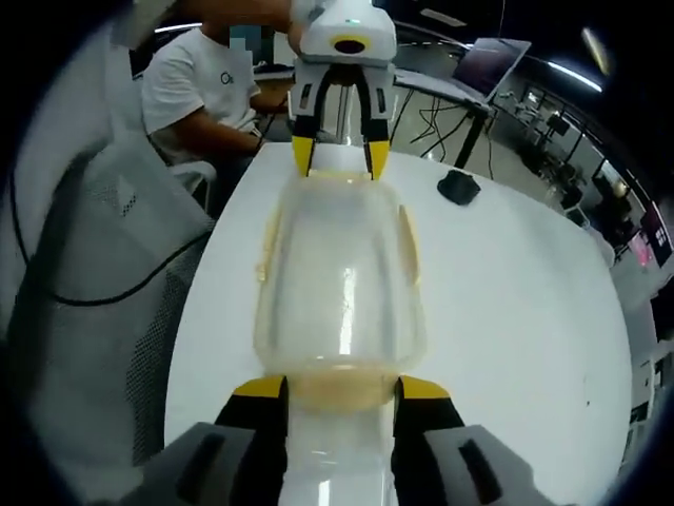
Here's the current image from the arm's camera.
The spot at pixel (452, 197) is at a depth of 31.4 centimeters.
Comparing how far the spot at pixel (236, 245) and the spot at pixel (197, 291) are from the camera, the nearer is the spot at pixel (197, 291).
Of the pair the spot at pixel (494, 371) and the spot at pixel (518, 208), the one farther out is the spot at pixel (518, 208).
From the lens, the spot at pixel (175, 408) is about 13.1 centimeters away.
